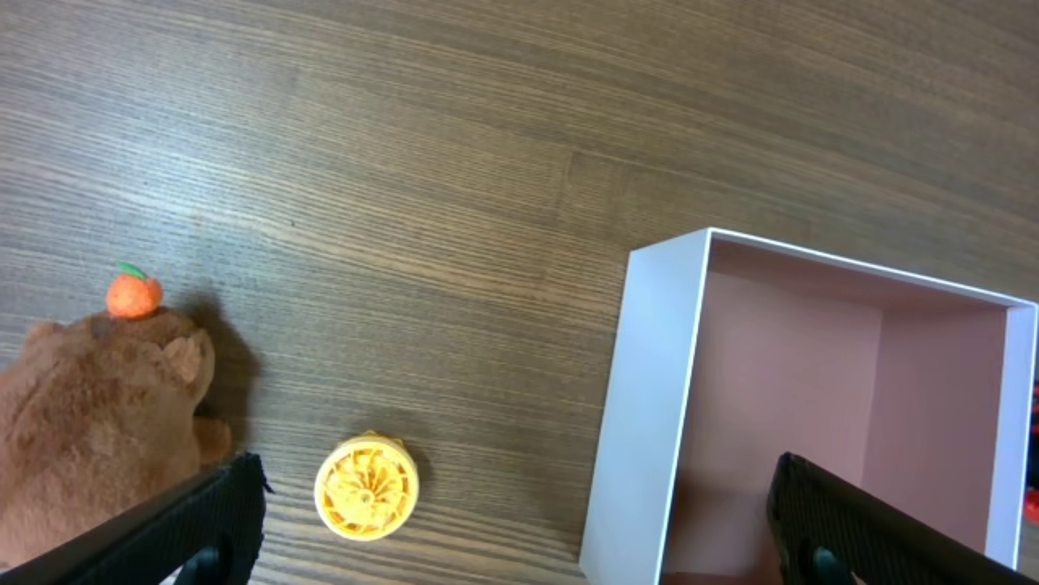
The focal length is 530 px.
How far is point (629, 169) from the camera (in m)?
0.329
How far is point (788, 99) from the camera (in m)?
0.353
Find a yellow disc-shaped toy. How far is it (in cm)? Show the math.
Location: (369, 486)
Edge pixels: (366, 433), (366, 540)
Size in pixels = 540 − 433 = 107 px
Physical size ≈ 5.3 cm
Depth = focal length × physical size / size in pixels = 530 × 5.3 / 107 = 26.3 cm
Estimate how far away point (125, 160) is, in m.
0.276
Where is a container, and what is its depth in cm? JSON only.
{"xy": [642, 415], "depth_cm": 26.4}
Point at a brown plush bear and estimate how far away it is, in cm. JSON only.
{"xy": [90, 424], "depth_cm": 19.9}
